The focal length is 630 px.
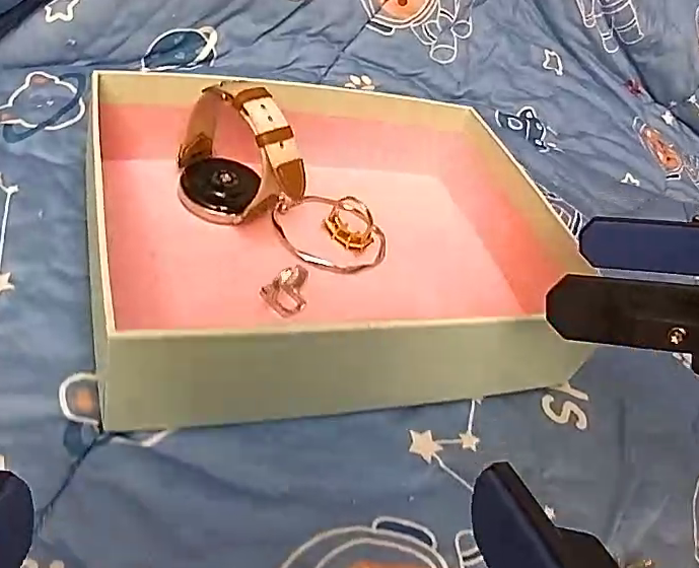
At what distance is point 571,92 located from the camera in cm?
48.9

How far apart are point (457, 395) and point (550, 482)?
5.2 centimetres

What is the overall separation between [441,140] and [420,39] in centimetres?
12.8

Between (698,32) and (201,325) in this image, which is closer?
(201,325)

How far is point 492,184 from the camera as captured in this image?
31.2 cm

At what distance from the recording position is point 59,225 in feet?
0.749

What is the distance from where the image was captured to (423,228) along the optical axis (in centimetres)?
31.7

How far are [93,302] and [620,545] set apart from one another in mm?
217

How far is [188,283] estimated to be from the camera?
0.237 meters

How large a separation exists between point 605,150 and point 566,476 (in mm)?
327

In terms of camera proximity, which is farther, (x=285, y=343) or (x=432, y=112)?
(x=432, y=112)

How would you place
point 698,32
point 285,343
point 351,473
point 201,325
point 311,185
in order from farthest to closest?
point 698,32
point 311,185
point 201,325
point 351,473
point 285,343

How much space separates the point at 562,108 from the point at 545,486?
0.350 meters

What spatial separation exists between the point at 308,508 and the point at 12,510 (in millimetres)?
111

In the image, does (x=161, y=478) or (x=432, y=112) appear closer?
(x=161, y=478)

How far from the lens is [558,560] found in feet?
0.266

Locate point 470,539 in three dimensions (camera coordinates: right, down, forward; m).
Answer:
(0.043, 0.086, 0.197)

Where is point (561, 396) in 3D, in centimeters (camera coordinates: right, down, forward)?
(9.6, 4.9, 26.5)

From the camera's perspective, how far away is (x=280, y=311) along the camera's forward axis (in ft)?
0.795

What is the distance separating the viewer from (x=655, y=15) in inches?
19.54

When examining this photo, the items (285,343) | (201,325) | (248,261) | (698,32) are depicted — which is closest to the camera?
(285,343)

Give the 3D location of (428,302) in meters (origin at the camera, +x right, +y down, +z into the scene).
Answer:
(0.036, 0.008, 0.278)

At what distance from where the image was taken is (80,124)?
277mm
